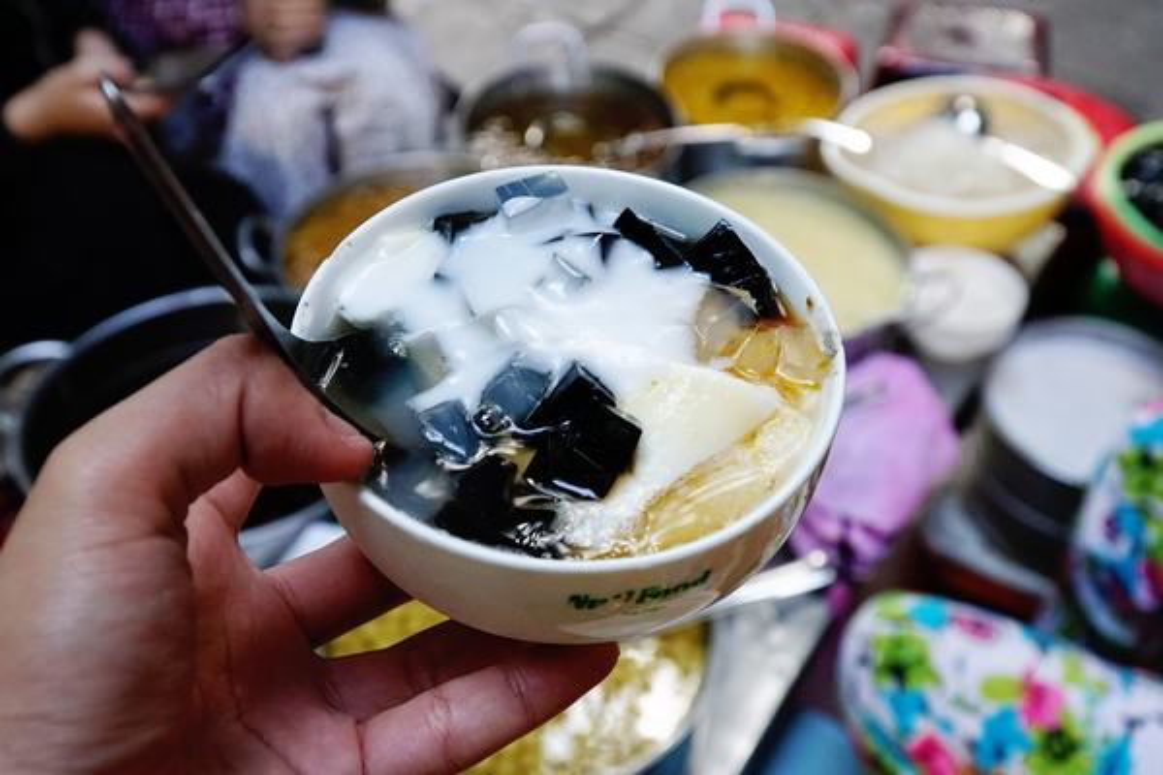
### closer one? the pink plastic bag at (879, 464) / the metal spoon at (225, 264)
The metal spoon

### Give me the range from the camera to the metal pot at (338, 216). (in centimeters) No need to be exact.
58 centimeters

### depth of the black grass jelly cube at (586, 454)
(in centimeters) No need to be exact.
25 centimeters

